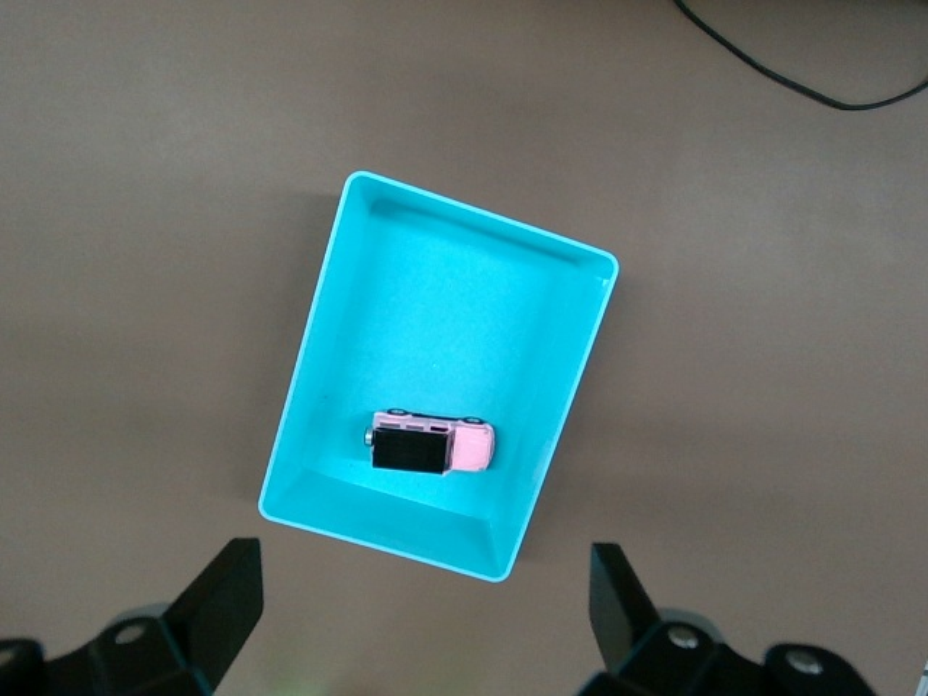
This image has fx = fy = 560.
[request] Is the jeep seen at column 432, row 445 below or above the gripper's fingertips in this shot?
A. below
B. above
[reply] B.
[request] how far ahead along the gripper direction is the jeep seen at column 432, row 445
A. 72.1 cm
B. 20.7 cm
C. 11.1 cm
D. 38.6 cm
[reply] D.
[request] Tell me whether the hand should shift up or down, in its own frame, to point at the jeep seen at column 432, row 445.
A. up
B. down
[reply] B.
